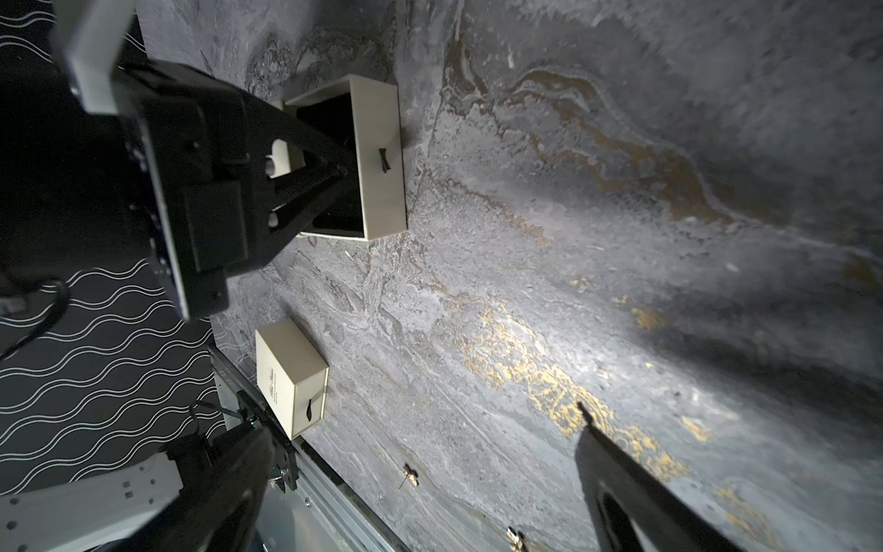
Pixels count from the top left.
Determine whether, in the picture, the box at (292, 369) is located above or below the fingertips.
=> above
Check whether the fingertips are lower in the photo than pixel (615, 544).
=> no
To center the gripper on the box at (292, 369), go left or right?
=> left
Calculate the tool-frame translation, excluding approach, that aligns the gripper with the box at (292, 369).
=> left: 127 millimeters / down: 115 millimeters
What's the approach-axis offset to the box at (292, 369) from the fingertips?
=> 153 millimeters
